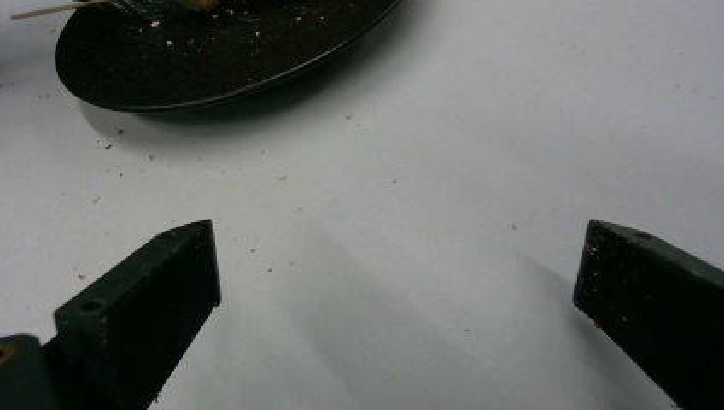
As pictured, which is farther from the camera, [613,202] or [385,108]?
[385,108]

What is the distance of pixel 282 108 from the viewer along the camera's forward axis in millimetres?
173

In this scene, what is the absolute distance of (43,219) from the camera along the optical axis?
0.160 metres

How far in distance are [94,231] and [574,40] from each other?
219mm

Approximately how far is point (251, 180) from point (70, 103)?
0.468 ft

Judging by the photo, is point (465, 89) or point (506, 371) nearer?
point (506, 371)

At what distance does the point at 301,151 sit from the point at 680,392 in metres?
0.133

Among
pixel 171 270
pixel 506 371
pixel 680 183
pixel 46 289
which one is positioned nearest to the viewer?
pixel 171 270

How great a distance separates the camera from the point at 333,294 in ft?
0.382

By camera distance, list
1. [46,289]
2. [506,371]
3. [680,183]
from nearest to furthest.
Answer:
[506,371] < [680,183] < [46,289]

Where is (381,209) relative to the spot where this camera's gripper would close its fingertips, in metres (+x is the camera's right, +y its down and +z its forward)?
(-0.002, -0.005, 0.019)

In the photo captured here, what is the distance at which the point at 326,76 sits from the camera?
0.592 feet

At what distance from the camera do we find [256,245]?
0.132 m

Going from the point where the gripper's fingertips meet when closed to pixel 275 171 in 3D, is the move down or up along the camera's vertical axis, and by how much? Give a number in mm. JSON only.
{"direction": "up", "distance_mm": 20}

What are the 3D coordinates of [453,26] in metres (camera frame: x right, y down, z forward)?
(0.046, -0.089, 0.184)

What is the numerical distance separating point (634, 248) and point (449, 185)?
66mm

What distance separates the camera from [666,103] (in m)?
0.134

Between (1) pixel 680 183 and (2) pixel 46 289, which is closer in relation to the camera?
(1) pixel 680 183

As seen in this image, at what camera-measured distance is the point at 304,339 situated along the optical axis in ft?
0.361

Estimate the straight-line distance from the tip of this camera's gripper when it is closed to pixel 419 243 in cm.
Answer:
1.5

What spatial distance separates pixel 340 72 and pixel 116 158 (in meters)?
0.114

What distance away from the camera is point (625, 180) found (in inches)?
4.71

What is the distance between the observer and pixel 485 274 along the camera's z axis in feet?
0.365

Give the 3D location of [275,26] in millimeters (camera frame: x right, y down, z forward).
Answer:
(-46, -95, 197)

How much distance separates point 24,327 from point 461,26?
22.0cm

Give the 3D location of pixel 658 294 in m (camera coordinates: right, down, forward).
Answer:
(0.053, 0.016, 0.066)

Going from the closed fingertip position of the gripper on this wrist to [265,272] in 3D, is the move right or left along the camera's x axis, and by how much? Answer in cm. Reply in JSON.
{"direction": "left", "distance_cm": 4.1}
